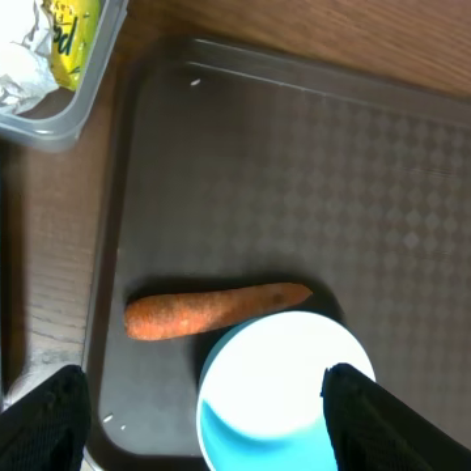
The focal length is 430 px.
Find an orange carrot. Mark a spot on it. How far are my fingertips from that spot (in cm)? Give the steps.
Where the fingertips would meet: at (199, 387), depth: about 9.5 cm
Orange carrot: at (166, 315), depth: about 26.4 cm
Ahead = object depth - fingertip depth = 26.4 - 9.5 = 16.9 cm
Right of the fingertips: about -2.2 cm
Down from the fingertips: about 1.5 cm
Total distance = sqrt(ahead^2 + right^2 + down^2) = sqrt(16.9^2 + (-2.2)^2 + 1.5^2) = 17.1 cm
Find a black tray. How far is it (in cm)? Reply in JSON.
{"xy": [332, 178], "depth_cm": 32.2}
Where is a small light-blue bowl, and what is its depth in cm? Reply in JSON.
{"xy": [262, 432], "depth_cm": 30.6}
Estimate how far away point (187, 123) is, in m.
0.296
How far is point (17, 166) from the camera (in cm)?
27.2
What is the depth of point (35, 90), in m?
0.239
